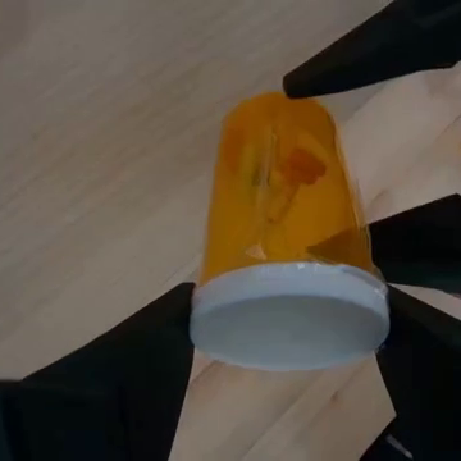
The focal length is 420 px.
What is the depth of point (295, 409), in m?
0.50
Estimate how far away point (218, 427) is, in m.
0.45
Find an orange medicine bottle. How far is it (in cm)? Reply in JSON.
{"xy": [281, 192], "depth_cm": 9.5}
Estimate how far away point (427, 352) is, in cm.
7.9
